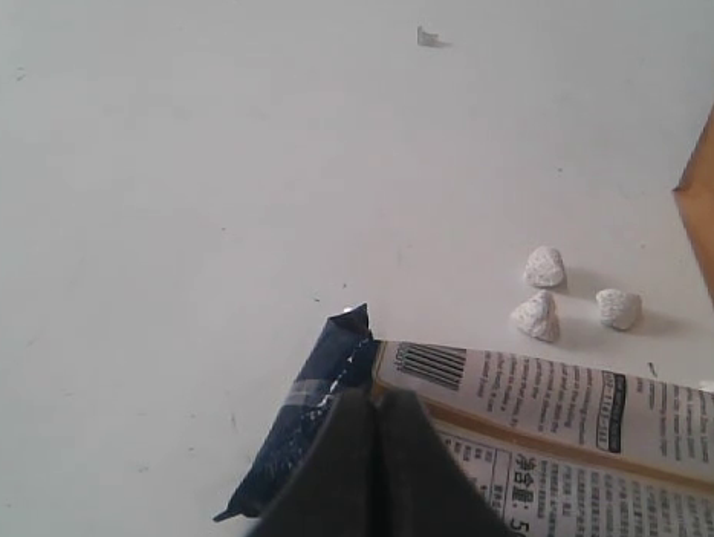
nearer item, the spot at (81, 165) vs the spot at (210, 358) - The spot at (210, 358).
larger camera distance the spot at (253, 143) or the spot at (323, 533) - The spot at (253, 143).
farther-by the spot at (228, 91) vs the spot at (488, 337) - 14 centimeters.
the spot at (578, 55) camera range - 52 centimeters.
